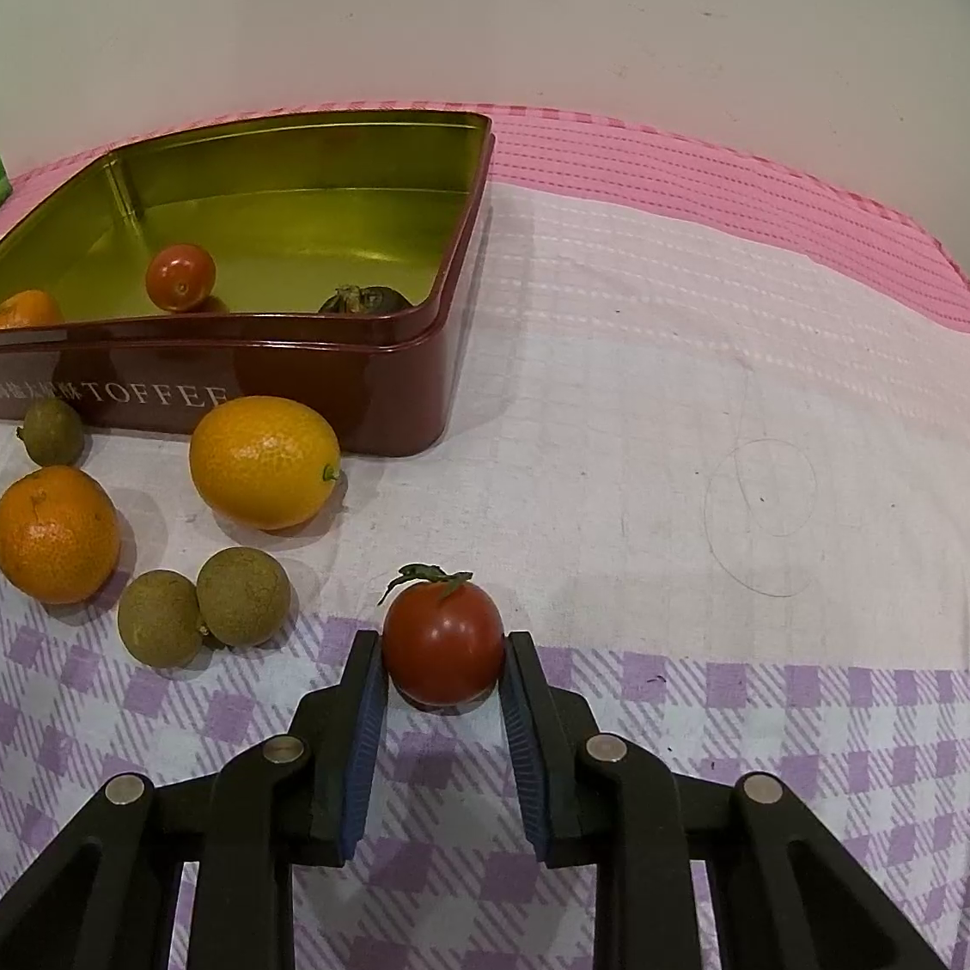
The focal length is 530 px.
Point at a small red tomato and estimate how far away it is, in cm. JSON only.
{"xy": [442, 643], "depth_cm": 10.6}
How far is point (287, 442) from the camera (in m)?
0.124
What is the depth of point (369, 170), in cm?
23.6
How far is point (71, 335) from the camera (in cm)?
12.6
